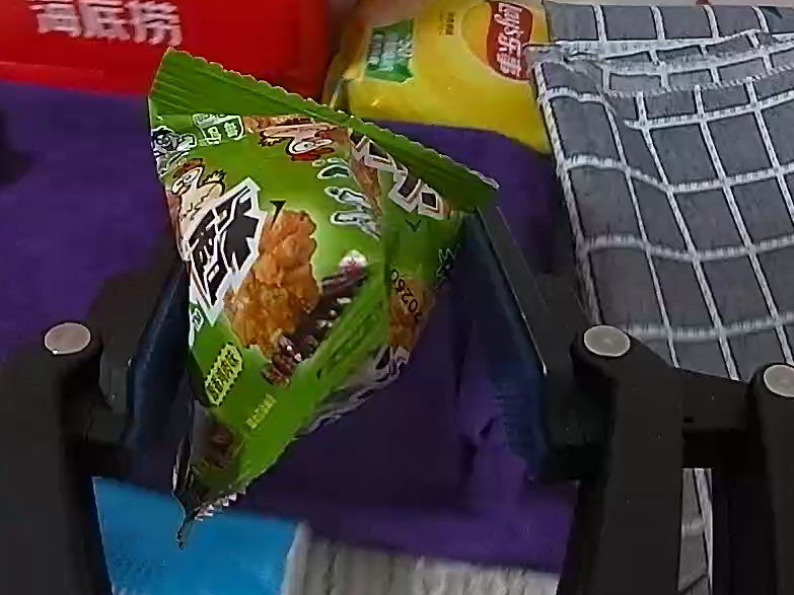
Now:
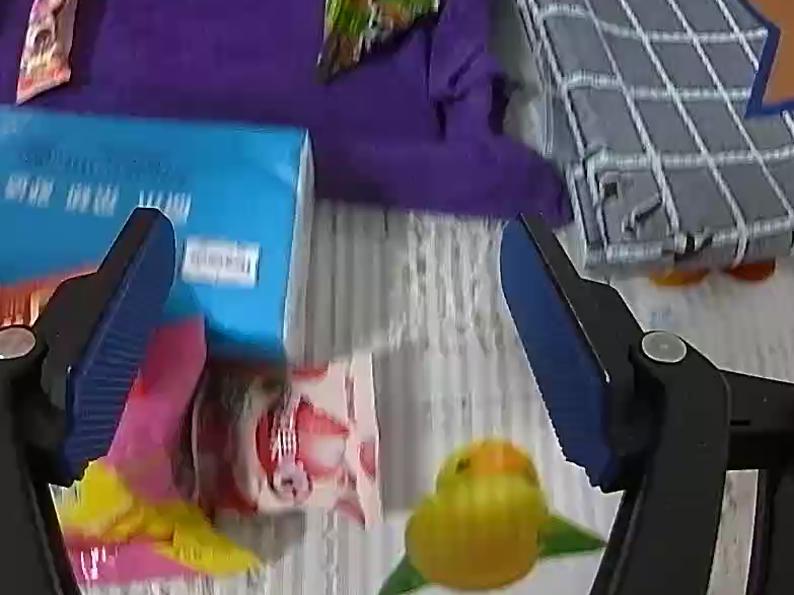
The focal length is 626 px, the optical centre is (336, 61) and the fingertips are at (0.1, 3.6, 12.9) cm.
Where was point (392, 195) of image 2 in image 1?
[401, 550]
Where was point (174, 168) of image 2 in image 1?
[139, 561]
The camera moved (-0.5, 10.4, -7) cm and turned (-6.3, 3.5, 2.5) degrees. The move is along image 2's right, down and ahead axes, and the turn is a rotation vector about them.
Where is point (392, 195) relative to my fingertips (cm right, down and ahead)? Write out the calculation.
Same point in image 1: (401, 550)
Lens distortion: too large to triangulate
Estimated depth ≈ 27.5 cm
Right of the camera = (x − centre x) × depth / focal length = (392 − 336) × 27.5 / 626 = 2.5 cm
Down from the camera = (y − centre y) × depth / focal length = (195 − 61) × 27.5 / 626 = 5.9 cm
From the fingertips = (right, down, depth) − fingertips = (2.5, 5.9, 27.5) − (0.1, 3.6, 12.9) = (2.4, 2.3, 14.6) cm
If I closed now, would that point be between the fingertips? no
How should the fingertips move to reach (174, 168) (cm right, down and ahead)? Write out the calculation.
Same point in image 1: (139, 561)
Lens distortion: too large to triangulate
Estimated depth ≈ 22.6 cm
Right of the camera ≈ -6.0 cm
Down from the camera ≈ 4.0 cm
From the fingertips = (right, down, depth) − fingertips = (-6.0, 4.0, 22.6) − (0.1, 3.6, 12.9) = (-6.1, 0.4, 9.7) cm
If I closed now, would that point be between the fingertips? no
